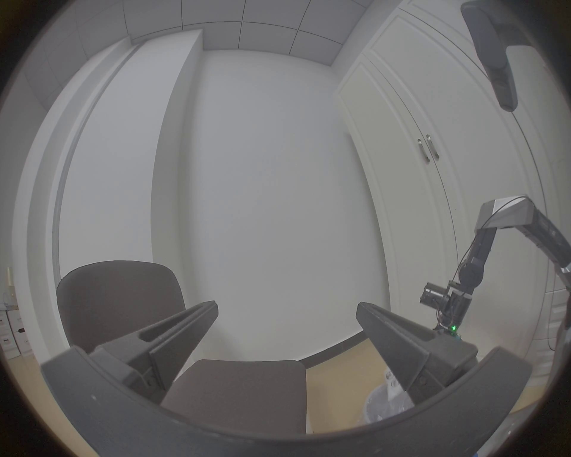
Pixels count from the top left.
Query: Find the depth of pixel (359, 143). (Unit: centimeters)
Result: 80.5 cm.
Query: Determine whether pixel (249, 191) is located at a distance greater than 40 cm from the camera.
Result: Yes.
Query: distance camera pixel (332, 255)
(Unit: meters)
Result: 0.909 m.
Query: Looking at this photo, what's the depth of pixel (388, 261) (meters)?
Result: 0.745 m.
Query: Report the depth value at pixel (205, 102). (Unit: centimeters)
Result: 83.4 cm.
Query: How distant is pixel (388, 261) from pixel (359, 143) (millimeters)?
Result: 711 mm.
